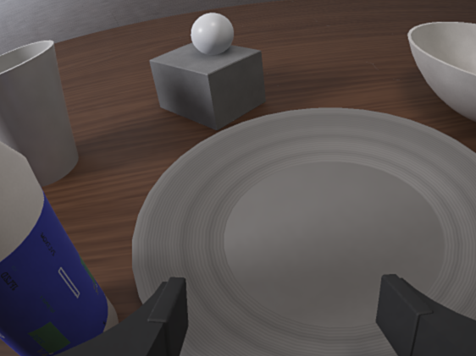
> left shift needed to align gripper with the ball at (212, 34)?
Yep
> Of the cup at (26, 107) and the plate at (327, 236), which do my fingertips lie closer to?
The plate
> Give the lateral move that would center the gripper on the box at (209, 84).
44 millimeters to the left
> Along the gripper's pointing direction, how far is the fingertip plane from the box at (209, 84)?
193 millimeters
> How far ahead, along the approach direction, is the ball at (212, 34) from the gripper fingers?
204 millimeters
> Tell me how much farther the gripper must advance to line up with the surface at (349, 304).
52 millimeters
> Is the surface at (312, 199) right of the gripper or left of it?
Right
> Say how the jaws should travel, in their own frame, to arrive at the surface at (205, 327).
32 millimeters to the left, 32 millimeters down, 37 millimeters forward
